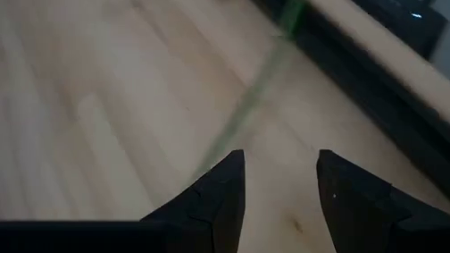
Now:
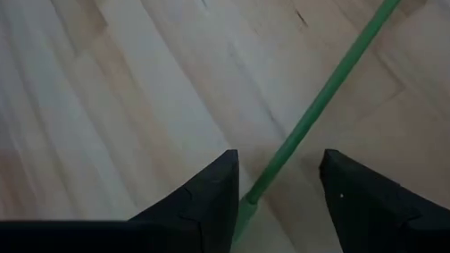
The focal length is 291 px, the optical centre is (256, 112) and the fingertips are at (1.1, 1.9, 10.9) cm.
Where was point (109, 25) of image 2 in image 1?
[81, 119]
